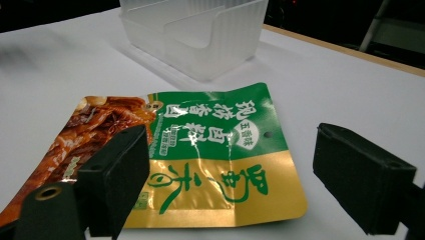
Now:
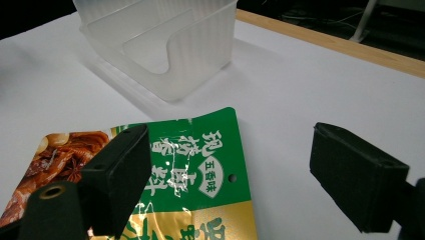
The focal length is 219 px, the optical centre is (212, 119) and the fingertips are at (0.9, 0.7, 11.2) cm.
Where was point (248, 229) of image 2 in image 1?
[288, 172]
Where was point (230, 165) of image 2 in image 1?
[264, 125]
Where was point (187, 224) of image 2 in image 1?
[226, 170]
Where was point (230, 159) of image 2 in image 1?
[264, 121]
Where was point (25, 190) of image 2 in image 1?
[67, 137]
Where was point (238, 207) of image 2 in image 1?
[275, 156]
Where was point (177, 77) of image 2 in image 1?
[214, 55]
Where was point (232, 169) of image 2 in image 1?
[267, 128]
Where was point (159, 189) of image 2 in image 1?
[199, 141]
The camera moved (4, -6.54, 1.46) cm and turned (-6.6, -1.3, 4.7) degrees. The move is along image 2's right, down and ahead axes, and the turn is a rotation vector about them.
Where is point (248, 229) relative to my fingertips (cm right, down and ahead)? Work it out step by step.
Match in image 1: (288, 172)
Lens distortion: small
With the camera's turn undone = (288, 172) rotated by (6.6, 1.3, -4.7) degrees = (295, 140)
Disparity in y = 140 - 229 = -89 px
Pixels from centre = 140 - 119 = 21 px
Depth = (focal length * move down - pixels from centre * move ahead) / disparity = (219 * (-6.54) - 21 * 1.46) / (-89) = (-1432.26 - 30.66) / (-89) = -1462.92 / (-89) = 16.4 cm
Right of the camera = (x - centre x) * depth / focal length = (248 - 212) * 16.4 / 219 = 2.7 cm
Down from the camera = (y - centre y) * depth / focal length = (229 - 119) * 16.4 / 219 = 8.2 cm
Offset = (right, down, depth) - fingertips = (2.7, 8.2, 16.4) - (0.9, 0.7, 11.2) = (1.8, 7.5, 5.2) cm
Between the fingers? no
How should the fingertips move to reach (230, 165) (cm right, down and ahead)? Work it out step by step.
Match in image 1: (264, 125)
Lens distortion: small
With the camera's turn undone = (264, 125) rotated by (6.6, 1.3, -4.7) degrees = (269, 95)
Disparity in y = 95 - 165 = -70 px
Pixels from centre = 95 - 119 = -24 px
Depth = (focal length * move down - pixels from centre * move ahead) / disparity = (219 * (-6.54) - (-24) * 1.46) / (-70) = (-1432.26 - (-35.04)) / (-70) = -1397.22 / (-70) = 20.0 cm
Right of the camera = (x - centre x) * depth / focal length = (230 - 212) * 20.0 / 219 = 1.6 cm
Down from the camera = (y - centre y) * depth / focal length = (165 - 119) * 20.0 / 219 = 4.2 cm
Offset = (right, down, depth) - fingertips = (1.6, 4.2, 20.0) - (0.9, 0.7, 11.2) = (0.7, 3.5, 8.8) cm
Between the fingers? no
